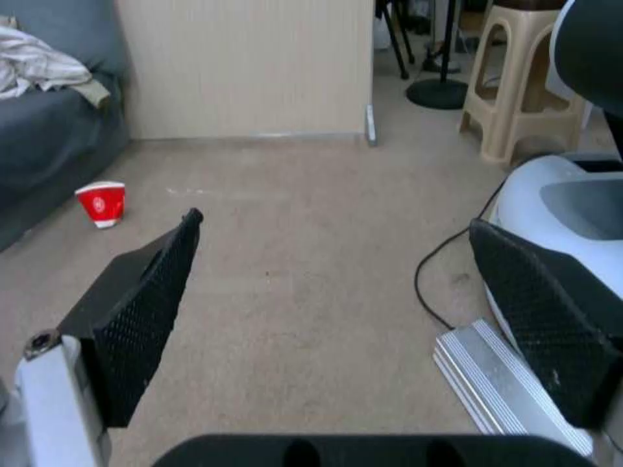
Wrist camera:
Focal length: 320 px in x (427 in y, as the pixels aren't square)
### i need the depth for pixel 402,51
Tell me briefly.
8.4 ft, roughly.

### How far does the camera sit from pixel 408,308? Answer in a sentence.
It's about 2.5 ft away.

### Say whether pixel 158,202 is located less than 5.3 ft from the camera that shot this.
Yes

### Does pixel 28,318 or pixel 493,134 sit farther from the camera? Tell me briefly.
Pixel 493,134, by depth.

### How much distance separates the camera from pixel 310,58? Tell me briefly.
Depth: 4.5 ft.

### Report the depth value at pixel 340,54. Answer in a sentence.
It's about 4.4 ft away.

